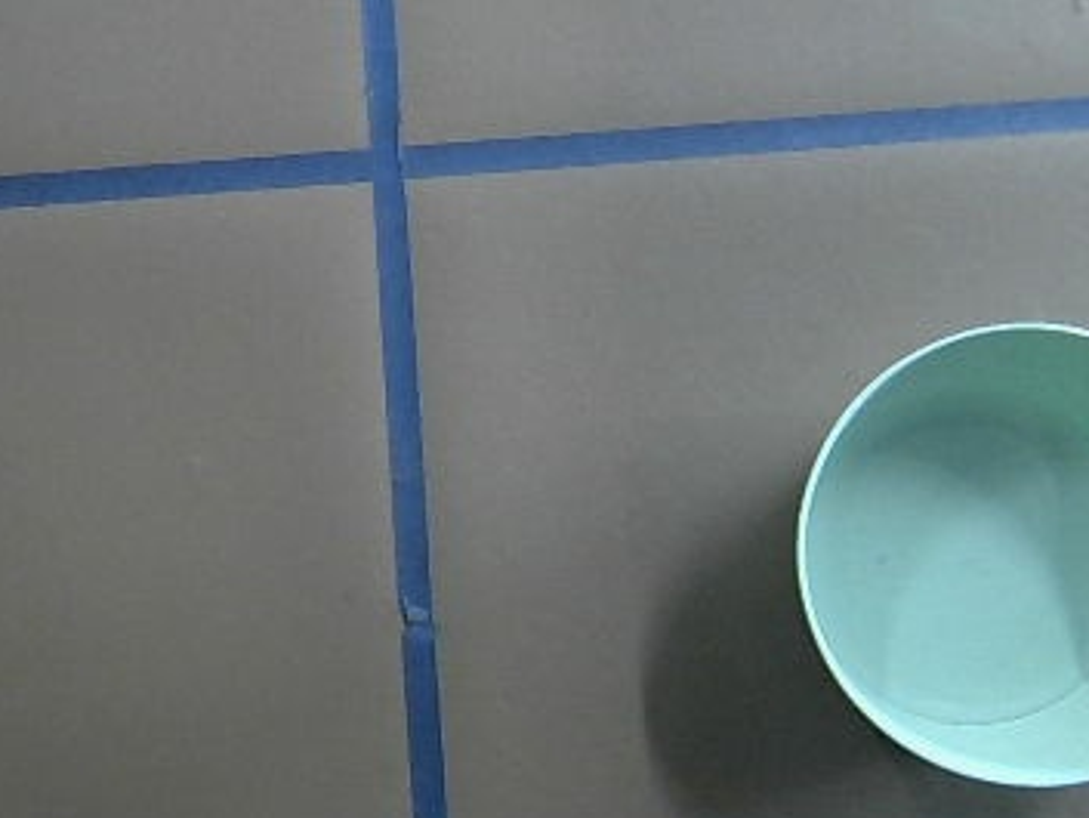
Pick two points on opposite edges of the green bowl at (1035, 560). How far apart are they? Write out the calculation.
Physical size ≈ 12.1 cm
Edges: (1031, 325), (1031, 785)
Size in pixels = 785 - 325 = 460 px
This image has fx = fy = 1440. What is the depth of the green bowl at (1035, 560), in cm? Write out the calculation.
Distance = focal length * physical size / size in pixels = 1440 * 12.1 / 460 = 37.9 cm
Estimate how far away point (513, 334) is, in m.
0.424
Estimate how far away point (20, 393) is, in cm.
42.5
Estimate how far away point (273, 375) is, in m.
0.424
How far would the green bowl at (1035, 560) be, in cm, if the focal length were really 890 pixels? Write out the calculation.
Distance = focal length * physical size / size in pixels = 890 * 12.1 / 460 = 23.4 cm
